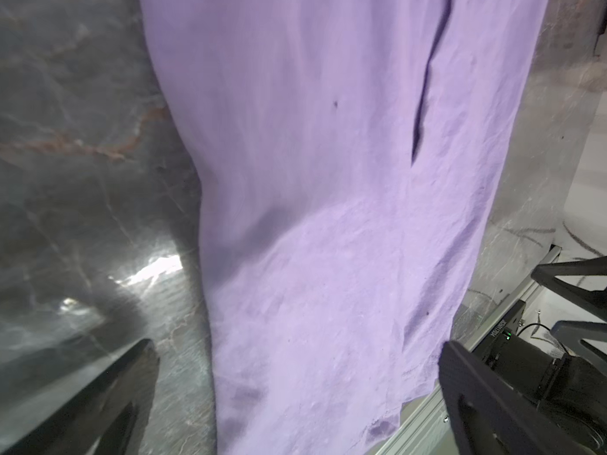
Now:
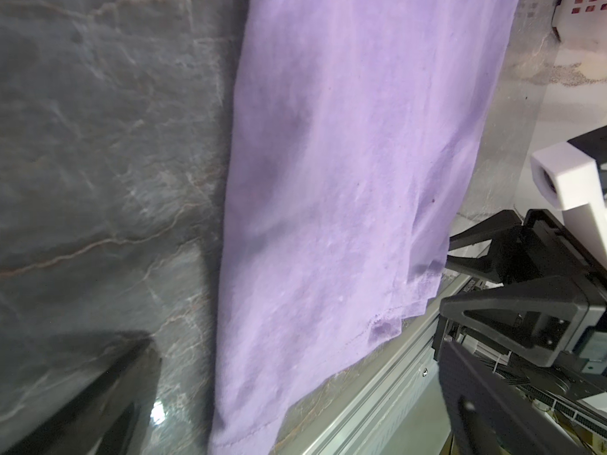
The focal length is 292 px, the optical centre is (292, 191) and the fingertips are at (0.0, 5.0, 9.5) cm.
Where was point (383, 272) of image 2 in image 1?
[374, 393]
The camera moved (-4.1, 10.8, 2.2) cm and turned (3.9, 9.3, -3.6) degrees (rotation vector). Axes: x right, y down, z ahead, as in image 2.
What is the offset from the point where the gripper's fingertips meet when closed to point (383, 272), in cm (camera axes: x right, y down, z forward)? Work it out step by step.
In image 1: (374, 393)
Lens distortion: small
With the camera's turn undone = (374, 393) rotated by (-3.9, -9.3, 3.6) degrees = (314, 421)
Shift in y = 421 - 272 = 149 px
Pixels from centre = 421 - 191 = 230 px
Depth = (focal length * move down - pixels from centre * move ahead) / shift = (292 * 10.8 - 230 * 2.2) / 149 = (3153.6 - 506) / 149 = 2647.6 / 149 = 17.8 cm
Right of the camera ~ 5.5 cm
Down from the camera ~ 4.6 cm
From the fingertips = (right, down, depth) - fingertips = (5.5, 4.6, 17.8) - (0.0, 5.0, 9.5) = (5.5, -0.4, 8.3) cm
Between the fingers? no
